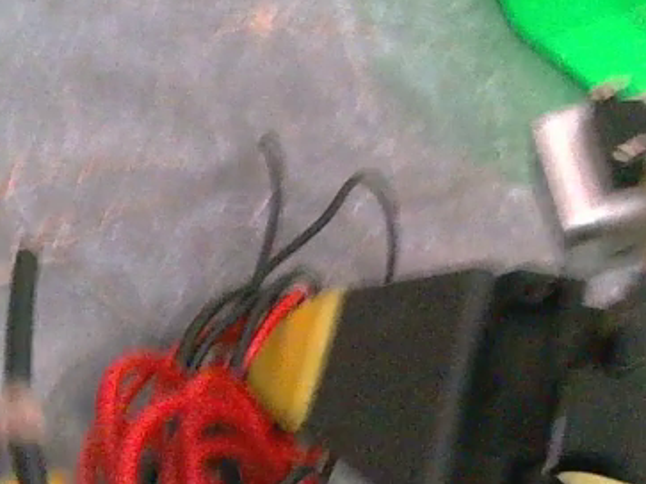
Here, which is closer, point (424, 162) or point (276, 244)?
point (276, 244)

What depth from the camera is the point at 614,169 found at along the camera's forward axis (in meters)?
0.18

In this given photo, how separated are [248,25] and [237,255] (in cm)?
10.2

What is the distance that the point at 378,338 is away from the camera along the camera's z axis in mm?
165

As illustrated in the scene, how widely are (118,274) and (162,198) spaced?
3.2cm

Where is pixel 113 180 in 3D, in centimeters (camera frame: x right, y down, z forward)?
(-6.1, -1.8, 20.2)

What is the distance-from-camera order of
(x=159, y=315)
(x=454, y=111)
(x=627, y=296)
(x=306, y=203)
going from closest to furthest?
1. (x=627, y=296)
2. (x=159, y=315)
3. (x=306, y=203)
4. (x=454, y=111)

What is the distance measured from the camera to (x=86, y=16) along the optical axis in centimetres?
21.6

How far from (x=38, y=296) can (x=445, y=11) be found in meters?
0.34

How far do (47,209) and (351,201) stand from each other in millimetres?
136

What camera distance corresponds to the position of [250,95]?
0.26 metres

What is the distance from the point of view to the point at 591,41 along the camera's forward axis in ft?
1.67

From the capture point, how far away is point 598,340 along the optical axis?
149mm

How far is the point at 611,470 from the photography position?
0.13m

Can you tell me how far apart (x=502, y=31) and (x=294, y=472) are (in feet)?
1.38

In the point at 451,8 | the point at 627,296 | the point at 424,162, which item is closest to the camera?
the point at 627,296

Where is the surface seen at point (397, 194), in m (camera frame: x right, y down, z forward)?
(0.033, -0.021, 0.318)

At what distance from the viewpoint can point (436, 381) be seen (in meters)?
0.15

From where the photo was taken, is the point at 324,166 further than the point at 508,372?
Yes

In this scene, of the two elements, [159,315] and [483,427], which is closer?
[483,427]

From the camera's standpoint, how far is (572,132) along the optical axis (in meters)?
0.19

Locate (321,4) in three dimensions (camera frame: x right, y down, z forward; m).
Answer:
(-0.001, -0.110, 0.326)

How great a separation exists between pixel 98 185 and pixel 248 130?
73 millimetres
